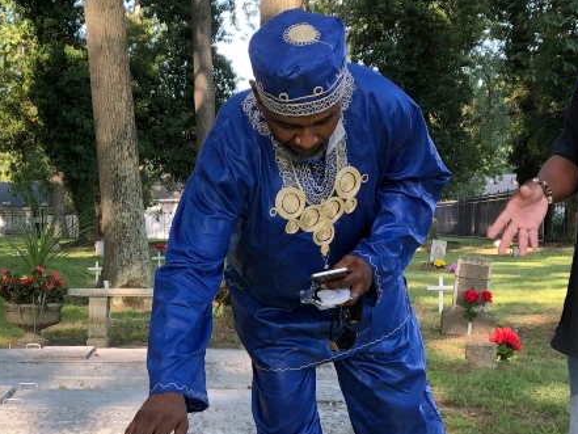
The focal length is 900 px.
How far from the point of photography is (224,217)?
252 centimetres

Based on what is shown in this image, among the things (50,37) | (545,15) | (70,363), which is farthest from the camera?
(50,37)

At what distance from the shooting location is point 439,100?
27398 millimetres

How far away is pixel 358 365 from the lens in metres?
2.83

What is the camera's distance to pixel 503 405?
19.0 feet

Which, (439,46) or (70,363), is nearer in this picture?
(70,363)

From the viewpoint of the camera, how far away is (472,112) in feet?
147

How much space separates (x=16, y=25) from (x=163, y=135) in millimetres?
5166

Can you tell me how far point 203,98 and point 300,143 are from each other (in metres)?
14.4

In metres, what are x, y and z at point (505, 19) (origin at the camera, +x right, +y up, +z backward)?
(5.55, 5.12, -25.46)

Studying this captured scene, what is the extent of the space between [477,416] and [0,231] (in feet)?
229

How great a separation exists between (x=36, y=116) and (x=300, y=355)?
81.4 feet

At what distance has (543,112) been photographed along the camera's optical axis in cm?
2435

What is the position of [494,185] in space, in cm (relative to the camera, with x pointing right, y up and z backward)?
(1552, 224, -7310)

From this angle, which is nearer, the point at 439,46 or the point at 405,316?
the point at 405,316

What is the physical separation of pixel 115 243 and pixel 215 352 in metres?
3.02

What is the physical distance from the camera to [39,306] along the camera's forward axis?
26.3 feet

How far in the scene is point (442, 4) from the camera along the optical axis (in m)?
26.6

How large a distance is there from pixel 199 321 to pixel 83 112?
2389 centimetres

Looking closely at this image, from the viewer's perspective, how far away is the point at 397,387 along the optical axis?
2838mm

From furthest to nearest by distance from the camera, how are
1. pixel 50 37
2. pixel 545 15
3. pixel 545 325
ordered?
pixel 50 37, pixel 545 15, pixel 545 325

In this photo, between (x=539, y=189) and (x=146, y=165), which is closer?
(x=539, y=189)

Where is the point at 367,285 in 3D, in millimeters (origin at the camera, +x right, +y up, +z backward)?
(207, -186, -2478)
